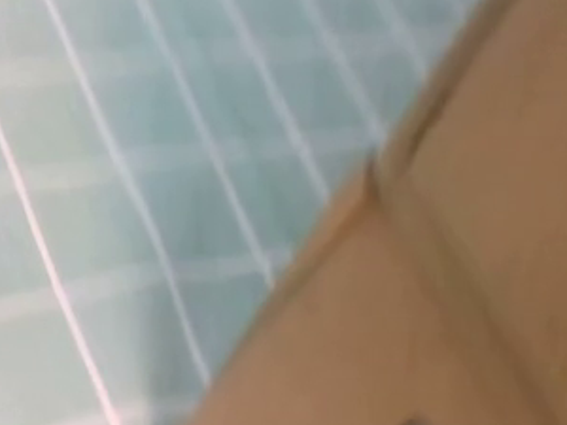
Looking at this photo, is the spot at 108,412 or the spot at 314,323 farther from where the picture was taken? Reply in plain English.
The spot at 108,412 lies farther out.
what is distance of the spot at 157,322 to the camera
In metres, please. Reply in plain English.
The spot at 157,322 sits about 0.391 m away.
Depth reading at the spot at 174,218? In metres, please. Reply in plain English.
Somewhere near 0.419 m.
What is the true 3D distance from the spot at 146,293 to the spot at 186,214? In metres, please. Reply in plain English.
I'd say 0.041 m.
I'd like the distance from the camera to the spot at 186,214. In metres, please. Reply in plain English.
Looks like 0.423 m.
